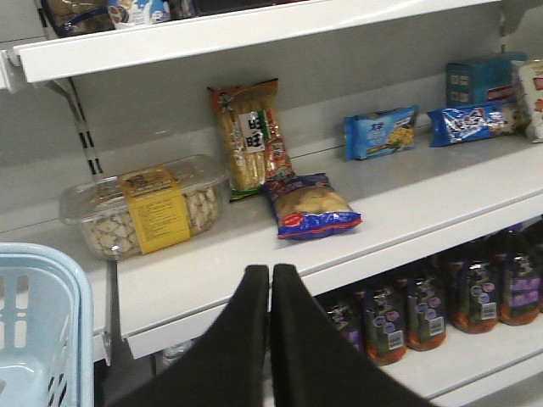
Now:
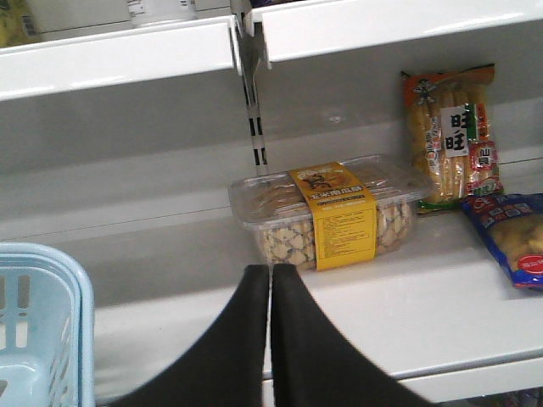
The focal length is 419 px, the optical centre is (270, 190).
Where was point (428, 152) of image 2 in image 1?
[234, 150]
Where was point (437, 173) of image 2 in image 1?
[242, 166]
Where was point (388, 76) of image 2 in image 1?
[198, 91]
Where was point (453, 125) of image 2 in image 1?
[250, 127]
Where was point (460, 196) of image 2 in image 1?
[263, 182]
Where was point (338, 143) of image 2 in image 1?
[165, 149]
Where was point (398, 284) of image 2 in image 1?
[205, 252]
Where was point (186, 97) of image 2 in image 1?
[12, 117]
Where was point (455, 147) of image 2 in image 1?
[254, 144]
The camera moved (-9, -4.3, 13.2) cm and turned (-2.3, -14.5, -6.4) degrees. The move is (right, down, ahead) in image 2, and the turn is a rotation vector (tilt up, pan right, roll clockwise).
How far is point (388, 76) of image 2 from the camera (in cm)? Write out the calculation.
In image 1: (198, 91)
Lens distortion: small
Without the rotation = (198, 91) rotated by (2.3, 14.5, 6.4) degrees = (317, 72)
Shift in x = 317 − 388 = -71 px
Pixels from centre = 317 − 270 = 47 px
Depth = (focal length × move right − pixels from centre × move ahead) / shift = (419 × (-9) − 47 × 13.2) / (-71) = (-3771 − 620.4) / (-71) = -4391.4 / (-71) = 61.9 cm
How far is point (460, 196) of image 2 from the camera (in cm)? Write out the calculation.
In image 1: (263, 182)
Lens distortion: small
Without the rotation = (263, 182) rotated by (2.3, 14.5, 6.4) degrees = (373, 170)
Shift in x = 373 − 460 = -87 px
Pixels from centre = 373 − 270 = 103 px
Depth = (focal length × move right − pixels from centre × move ahead) / shift = (419 × (-9) − 103 × 13.2) / (-87) = (-3771 − 1359.6) / (-87) = -5130.6 / (-87) = 59.0 cm
